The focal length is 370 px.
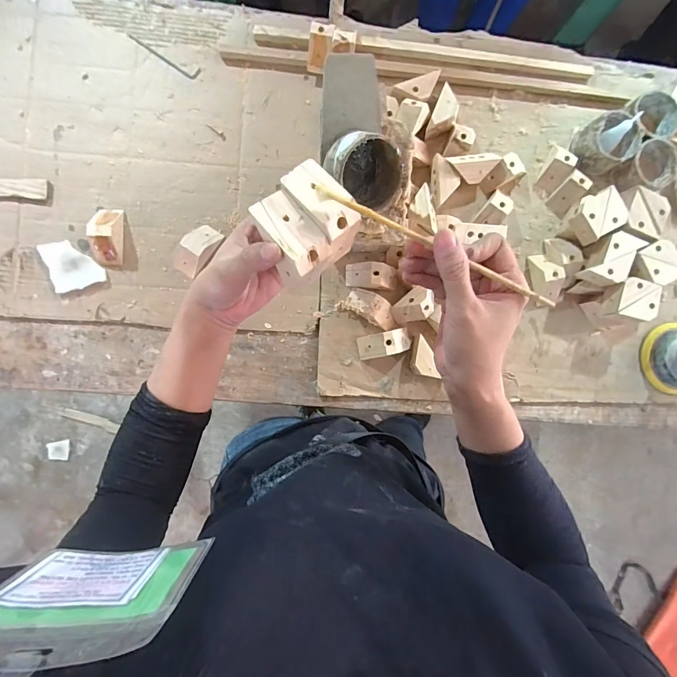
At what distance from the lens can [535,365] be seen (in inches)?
24.18

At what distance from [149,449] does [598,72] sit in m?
0.927

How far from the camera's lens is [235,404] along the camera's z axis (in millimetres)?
1377

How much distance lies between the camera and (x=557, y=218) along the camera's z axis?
0.632 m

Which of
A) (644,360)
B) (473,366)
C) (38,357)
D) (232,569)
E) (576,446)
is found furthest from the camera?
(576,446)

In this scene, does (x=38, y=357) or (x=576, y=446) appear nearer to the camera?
(x=38, y=357)

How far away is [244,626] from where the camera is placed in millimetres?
182

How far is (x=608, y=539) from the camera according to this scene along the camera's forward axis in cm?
157.3

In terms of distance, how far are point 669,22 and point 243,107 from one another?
162.8cm

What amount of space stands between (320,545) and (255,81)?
0.678 meters

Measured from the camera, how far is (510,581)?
227 mm

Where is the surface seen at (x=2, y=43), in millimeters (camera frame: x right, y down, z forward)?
(-524, -460, 576)

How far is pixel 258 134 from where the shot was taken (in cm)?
60.5

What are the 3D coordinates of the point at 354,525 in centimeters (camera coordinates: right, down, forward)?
(1.1, 12.3, 24.2)

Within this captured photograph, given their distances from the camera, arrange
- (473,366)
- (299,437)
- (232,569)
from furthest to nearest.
(299,437) → (473,366) → (232,569)

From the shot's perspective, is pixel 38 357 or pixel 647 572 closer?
pixel 38 357

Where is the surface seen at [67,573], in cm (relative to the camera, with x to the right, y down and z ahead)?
(-14.9, 13.0, 20.4)

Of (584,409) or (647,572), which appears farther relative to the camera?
(647,572)

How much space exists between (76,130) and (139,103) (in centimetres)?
10.6

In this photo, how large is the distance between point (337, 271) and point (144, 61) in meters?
0.458

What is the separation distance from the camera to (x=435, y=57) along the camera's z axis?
63.9cm

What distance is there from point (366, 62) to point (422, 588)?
0.463 metres

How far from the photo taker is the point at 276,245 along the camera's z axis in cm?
27.3
